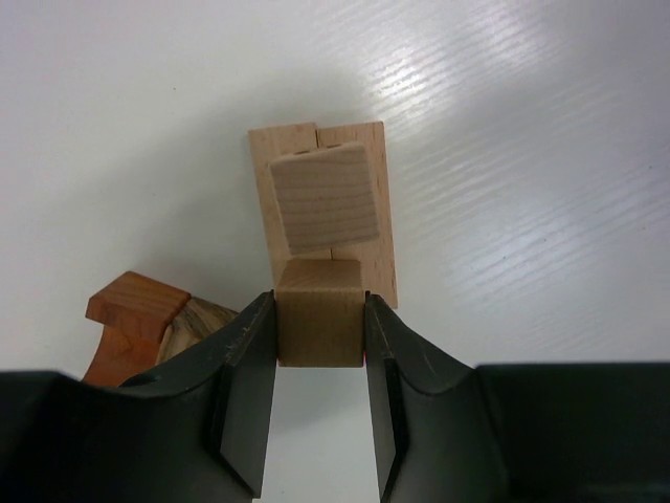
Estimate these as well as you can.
Estimate, in the real 3D scene, the distance from the spot at pixel (168, 331) to the spot at pixel (510, 247).
[A] 73mm
[B] 37mm
[C] 283mm
[D] 144mm
Answer: D
Distance from camera: which is greater, the spot at pixel (468, 97) or the spot at pixel (450, 435)?
[A] the spot at pixel (468, 97)
[B] the spot at pixel (450, 435)
Answer: A
Estimate the camera's range to the spot at pixel (168, 331).
[A] 52mm
[B] 90mm
[C] 156mm
[D] 270mm
Answer: C
